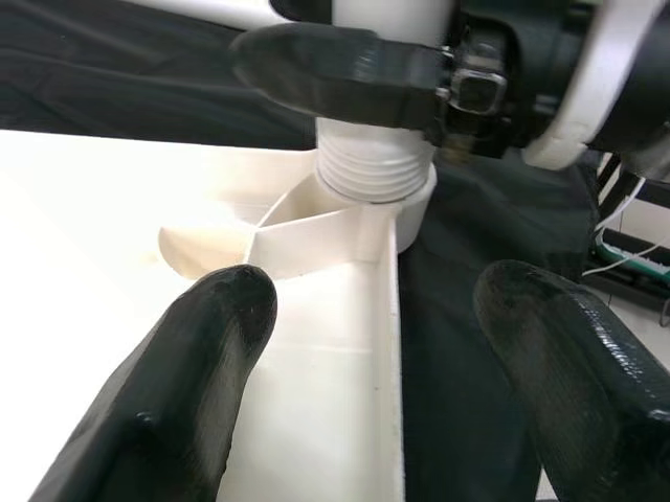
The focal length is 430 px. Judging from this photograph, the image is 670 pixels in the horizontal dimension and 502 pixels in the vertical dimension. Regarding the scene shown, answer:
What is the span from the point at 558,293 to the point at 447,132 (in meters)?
0.06

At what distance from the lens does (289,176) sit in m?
0.23

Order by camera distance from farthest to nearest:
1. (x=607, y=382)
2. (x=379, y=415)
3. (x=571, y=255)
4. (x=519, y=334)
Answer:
(x=571, y=255)
(x=379, y=415)
(x=519, y=334)
(x=607, y=382)

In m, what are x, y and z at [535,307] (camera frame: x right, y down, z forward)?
(0.035, 0.011, 0.076)

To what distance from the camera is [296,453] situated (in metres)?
0.16

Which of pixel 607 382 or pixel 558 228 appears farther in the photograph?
pixel 558 228

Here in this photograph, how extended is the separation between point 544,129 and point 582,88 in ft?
0.05

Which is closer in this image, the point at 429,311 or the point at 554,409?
the point at 554,409

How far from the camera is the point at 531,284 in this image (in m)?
0.08

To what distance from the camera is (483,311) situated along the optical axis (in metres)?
0.10

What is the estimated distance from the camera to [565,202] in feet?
0.99

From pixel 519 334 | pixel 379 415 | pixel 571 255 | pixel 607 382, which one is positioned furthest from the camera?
pixel 571 255

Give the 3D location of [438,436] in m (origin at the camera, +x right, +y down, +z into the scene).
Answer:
(0.042, 0.080, 0.181)

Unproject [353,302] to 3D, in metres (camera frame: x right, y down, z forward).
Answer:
(0.007, 0.026, 0.207)

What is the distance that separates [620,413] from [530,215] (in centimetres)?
25.3

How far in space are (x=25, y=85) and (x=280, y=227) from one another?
346mm

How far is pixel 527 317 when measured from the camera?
3.09 inches

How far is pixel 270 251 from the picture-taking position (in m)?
0.20

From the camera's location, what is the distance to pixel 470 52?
0.11 metres

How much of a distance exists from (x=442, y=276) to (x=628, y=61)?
0.524 ft

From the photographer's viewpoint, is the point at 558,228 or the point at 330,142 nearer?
the point at 330,142

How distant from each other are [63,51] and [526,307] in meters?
0.52

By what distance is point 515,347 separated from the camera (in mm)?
83
